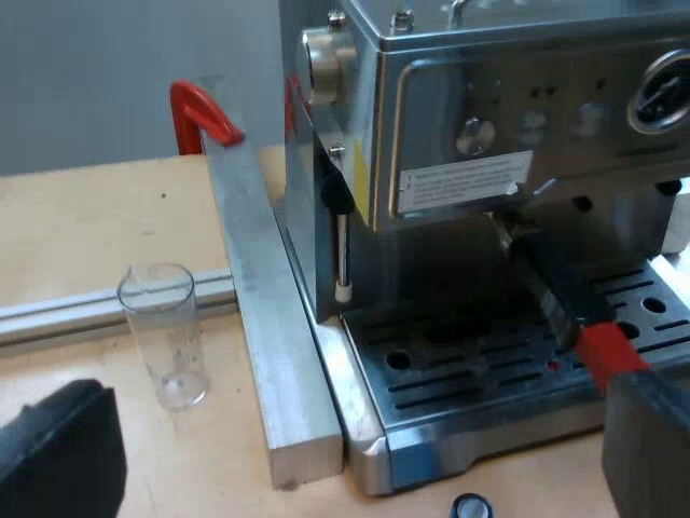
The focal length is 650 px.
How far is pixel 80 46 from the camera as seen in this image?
37.98 inches

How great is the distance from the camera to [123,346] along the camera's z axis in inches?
22.10

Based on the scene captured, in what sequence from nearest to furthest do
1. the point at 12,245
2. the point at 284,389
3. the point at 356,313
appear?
the point at 284,389 < the point at 356,313 < the point at 12,245

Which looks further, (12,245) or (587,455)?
(12,245)

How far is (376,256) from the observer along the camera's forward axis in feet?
1.588

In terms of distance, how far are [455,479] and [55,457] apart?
42.2 cm

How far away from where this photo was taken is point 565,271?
35.1 centimetres

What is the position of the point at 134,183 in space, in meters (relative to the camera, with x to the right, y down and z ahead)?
(-0.245, -0.102, 0.735)

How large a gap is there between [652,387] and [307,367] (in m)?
0.390

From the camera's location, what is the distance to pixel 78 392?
110 millimetres

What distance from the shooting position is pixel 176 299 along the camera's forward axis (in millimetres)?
486

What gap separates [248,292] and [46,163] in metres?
0.676

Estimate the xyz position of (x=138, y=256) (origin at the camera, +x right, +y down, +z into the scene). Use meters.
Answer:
(-0.212, -0.019, 0.648)

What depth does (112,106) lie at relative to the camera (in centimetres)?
102.5

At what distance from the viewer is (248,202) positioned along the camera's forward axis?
2.077 feet

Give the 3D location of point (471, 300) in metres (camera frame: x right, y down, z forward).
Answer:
(0.096, 0.021, 0.532)

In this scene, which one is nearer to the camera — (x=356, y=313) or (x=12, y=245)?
(x=356, y=313)

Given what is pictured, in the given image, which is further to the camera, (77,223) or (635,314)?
(77,223)

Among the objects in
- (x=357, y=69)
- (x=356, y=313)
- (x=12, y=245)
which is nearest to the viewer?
(x=357, y=69)

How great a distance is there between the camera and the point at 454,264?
516 mm

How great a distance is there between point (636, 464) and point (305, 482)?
1.266ft

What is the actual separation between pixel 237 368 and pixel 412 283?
163 millimetres

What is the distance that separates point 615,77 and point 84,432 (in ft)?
0.959
